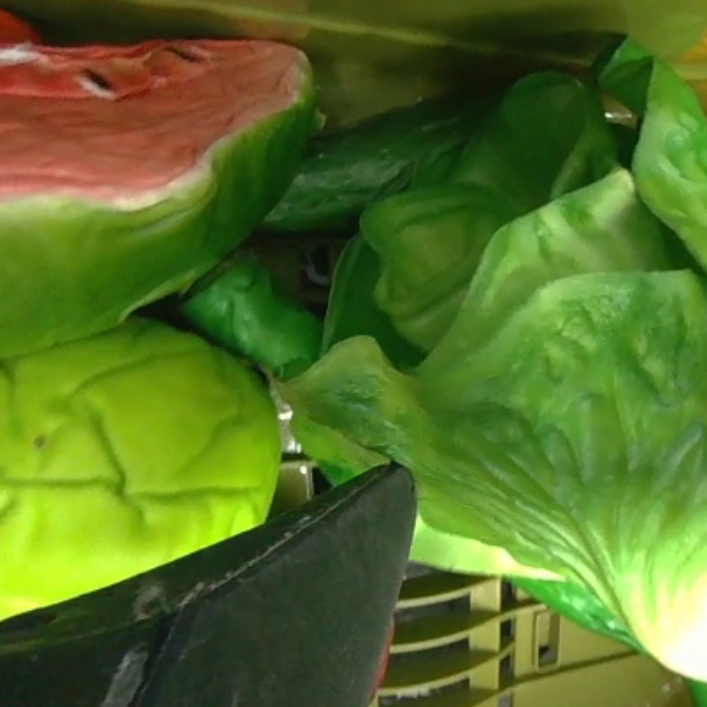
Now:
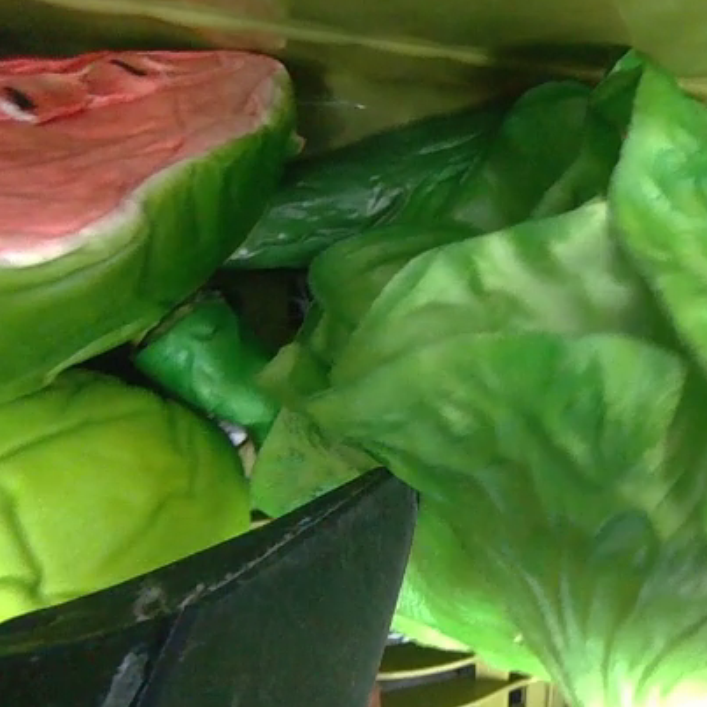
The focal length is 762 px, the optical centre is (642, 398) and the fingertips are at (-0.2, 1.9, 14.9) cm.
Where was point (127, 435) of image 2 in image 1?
[185, 370]
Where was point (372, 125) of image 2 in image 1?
[378, 106]
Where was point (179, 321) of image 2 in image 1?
[220, 276]
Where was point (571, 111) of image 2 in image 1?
[557, 96]
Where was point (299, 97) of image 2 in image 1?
[316, 81]
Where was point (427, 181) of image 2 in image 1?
[429, 153]
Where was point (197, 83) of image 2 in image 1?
[237, 67]
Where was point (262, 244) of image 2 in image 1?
[288, 208]
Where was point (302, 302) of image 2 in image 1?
[309, 267]
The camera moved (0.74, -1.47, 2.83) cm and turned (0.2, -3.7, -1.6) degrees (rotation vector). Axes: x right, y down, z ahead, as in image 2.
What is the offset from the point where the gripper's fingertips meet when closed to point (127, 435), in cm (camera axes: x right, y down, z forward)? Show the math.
Same point in image 1: (185, 370)
Lens distortion: small
Without the rotation = (185, 370) rotated by (-0.2, 3.7, 1.6) degrees = (250, 362)
Parallax in x = 250 - 127 = 123 px
Pixels from centre = 250 - 642 = -392 px
Depth = (focal length · move right - pixels from centre · move ahead) / parallax = (762 · 0.74 - (-392) · 2.83) / 123 = (563.88 - (-1109.36)) / 123 = 1673.24 / 123 = 13.6 cm
Right of the camera = (x - centre x) · depth / focal length = (127 - 642) · 13.6 / 762 = -9.2 cm
Down from the camera = (y - centre y) · depth / focal length = (435 - 398) · 13.6 / 762 = 0.7 cm
From the fingertips = (right, down, depth) - fingertips = (-9.2, 0.7, 13.6) - (-0.2, 1.9, 14.9) = (-9.0, -1.2, -1.3) cm
Is that point where the fingertips would close? no
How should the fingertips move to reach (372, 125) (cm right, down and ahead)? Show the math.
Same point in image 1: (378, 106)
Lens distortion: small
Without the rotation = (378, 106) rotated by (-0.2, 3.7, 1.6) degrees = (440, 108)
Parallax in x = 440 - 372 = 68 px
Pixels from centre = 440 - 642 = -202 px
Depth = (focal length · move right - pixels from centre · move ahead) / parallax = (762 · 0.74 - (-202) · 2.83) / 68 = (563.88 - (-571.66)) / 68 = 1135.54 / 68 = 16.7 cm
Right of the camera = (x - centre x) · depth / focal length = (372 - 642) · 16.7 / 762 = -5.9 cm
Down from the camera = (y - centre y) · depth / focal length = (125 - 398) · 16.7 / 762 = -6.0 cm
From the fingertips = (right, down, depth) - fingertips = (-5.9, -6.0, 16.7) - (-0.2, 1.9, 14.9) = (-5.7, -7.9, 1.8) cm
Is that point where the fingertips would close? no
